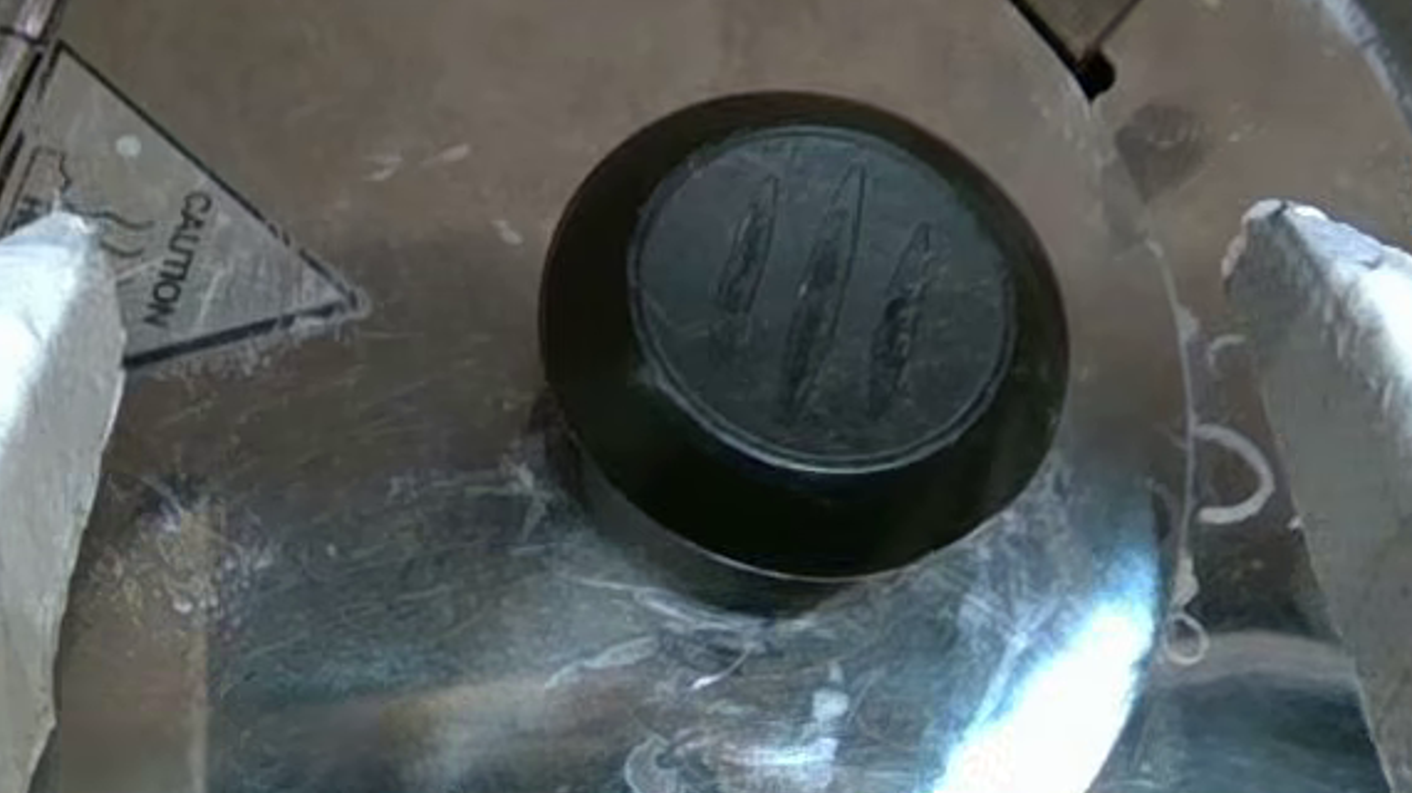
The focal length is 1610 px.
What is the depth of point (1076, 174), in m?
0.16
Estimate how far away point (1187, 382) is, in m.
0.15
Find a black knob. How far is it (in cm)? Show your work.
Location: (796, 288)
Endpoints: (561, 414), (1041, 254)
Size in pixels = √((1041 − 561)² + (414 − 254)²) = 506 px
Physical size ≈ 4.1 cm
Distance = focal length × physical size / size in pixels = 1610 × 4.1 / 506 = 13.0 cm
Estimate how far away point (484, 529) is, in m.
0.14
